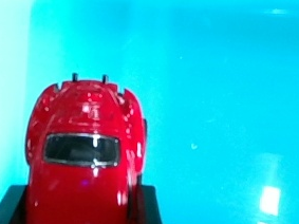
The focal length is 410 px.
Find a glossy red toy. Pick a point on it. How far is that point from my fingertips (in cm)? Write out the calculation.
Where the fingertips would meet: at (83, 209), depth ≈ 16.4 cm
Glossy red toy: at (82, 207), depth ≈ 13.8 cm
Ahead = object depth - fingertip depth = 13.8 - 16.4 = -2.6 cm
Right of the fingertips ≈ 0.2 cm
Down from the fingertips ≈ -1.0 cm
Distance = sqrt(ahead^2 + right^2 + down^2) = sqrt((-2.6)^2 + 0.2^2 + (-1.0)^2) = 2.8 cm
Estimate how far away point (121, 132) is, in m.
0.146
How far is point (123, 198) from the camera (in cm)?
14.0
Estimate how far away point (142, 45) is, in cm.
32.0
